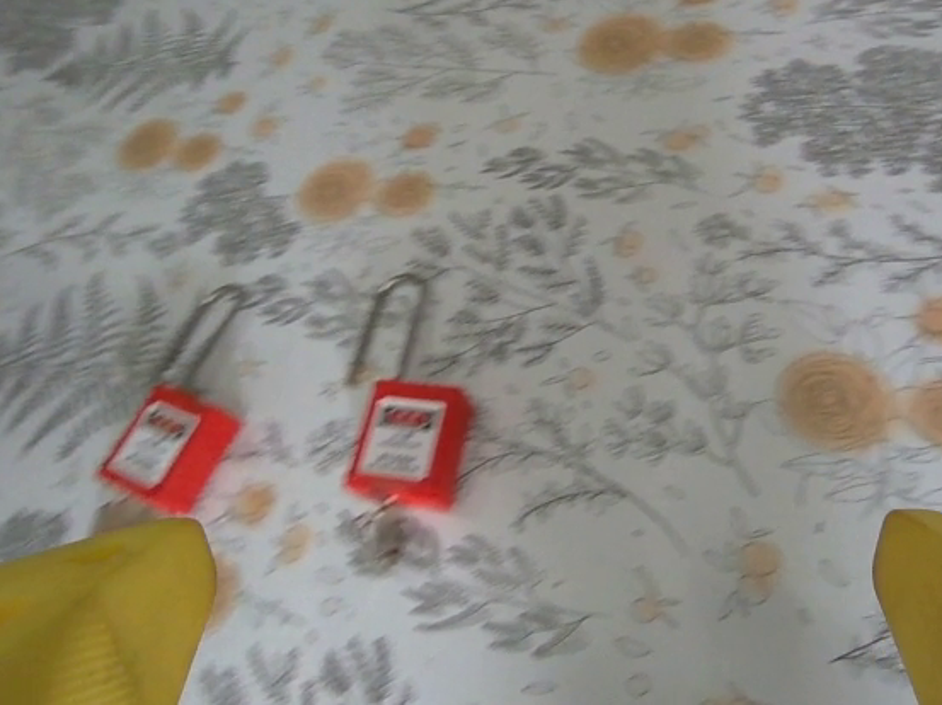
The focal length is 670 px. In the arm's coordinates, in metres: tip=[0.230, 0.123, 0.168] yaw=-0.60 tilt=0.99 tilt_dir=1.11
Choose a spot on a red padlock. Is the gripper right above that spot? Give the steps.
Red padlock: at (166, 457)
Where the gripper would land: (639, 632)
Gap right in the picture ≈ -0.188 m
Gap up in the picture ≈ 0.069 m
Picture right, in the arm's axes = (cos(yaw), sin(yaw)) = (cos(-0.60), sin(-0.60)) = (0.825, -0.565)
Picture up, in the arm's axes = (-sin(yaw), cos(yaw)) = (0.565, 0.825)
Move = gap right × picture right + gap up × picture up = -0.188 × (0.825, -0.565) + 0.069 × (0.565, 0.825) = (-0.116, 0.163) m
Target = tip + move = (0.230, 0.123) + (-0.116, 0.163) = (0.114, 0.286) m
Length of the move = √((-0.116)² + 0.163²) = 0.200 m
Lined up (within 0.02 m)? 0.200 ≥ 0.02, so no
